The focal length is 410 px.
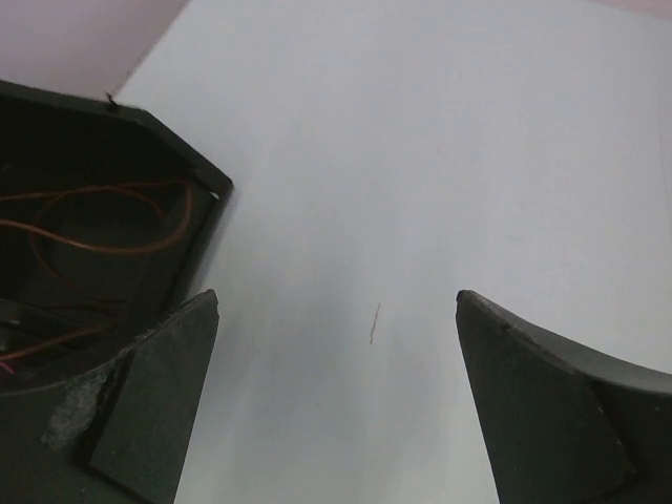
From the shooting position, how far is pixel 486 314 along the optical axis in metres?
0.121

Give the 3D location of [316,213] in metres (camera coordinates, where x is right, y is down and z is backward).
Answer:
(-0.016, -0.029, -0.284)

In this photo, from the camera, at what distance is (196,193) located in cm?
23.8

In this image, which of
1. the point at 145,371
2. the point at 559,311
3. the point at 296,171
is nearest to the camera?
the point at 145,371

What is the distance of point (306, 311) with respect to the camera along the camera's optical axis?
252mm

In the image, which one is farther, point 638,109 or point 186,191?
point 638,109

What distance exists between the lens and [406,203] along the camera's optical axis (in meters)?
0.292

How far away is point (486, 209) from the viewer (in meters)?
0.293

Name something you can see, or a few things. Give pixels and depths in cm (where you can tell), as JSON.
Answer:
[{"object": "thin curly orange cables", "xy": [116, 252]}, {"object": "black plastic tray", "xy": [168, 148], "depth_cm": 22.9}]

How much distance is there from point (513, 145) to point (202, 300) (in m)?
0.279

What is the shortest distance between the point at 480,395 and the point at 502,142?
0.825 ft

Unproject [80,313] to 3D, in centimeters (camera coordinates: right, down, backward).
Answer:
(-15.4, 3.5, -24.2)

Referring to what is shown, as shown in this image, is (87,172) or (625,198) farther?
(625,198)

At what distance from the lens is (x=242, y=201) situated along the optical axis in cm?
28.6

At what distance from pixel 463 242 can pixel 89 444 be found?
0.247 meters

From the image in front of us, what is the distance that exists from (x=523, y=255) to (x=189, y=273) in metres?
0.215

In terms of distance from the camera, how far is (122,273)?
0.834ft

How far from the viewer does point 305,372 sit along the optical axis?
23.6 cm
